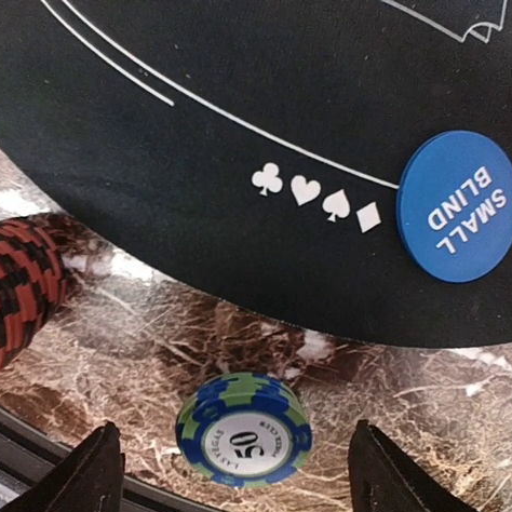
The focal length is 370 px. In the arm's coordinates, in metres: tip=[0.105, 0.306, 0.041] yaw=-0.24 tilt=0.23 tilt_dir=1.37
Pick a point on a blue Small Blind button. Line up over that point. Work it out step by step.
Blue Small Blind button: pixel (459, 205)
Spot straight below the gripper: (237, 431)
Error right in the image ≈ 0.068 m
Error up in the image ≈ 0.065 m
Image right, in the arm's axes = (cos(yaw), sin(yaw)) = (cos(-0.24), sin(-0.24)) = (0.971, -0.238)
Image up, in the arm's axes = (-sin(yaw), cos(yaw)) = (0.238, 0.971)
Move = error right * image right + error up * image up = 0.068 * (0.971, -0.238) + 0.065 * (0.238, 0.971) = (0.081, 0.047) m
New position = tip + move = (0.105, 0.306) + (0.081, 0.047) = (0.186, 0.353) m
Distance to move = sqrt(0.081^2 + 0.047^2) = 0.094 m
Already lined up (within 0.02 m)? 0.094 >= 0.02, so no
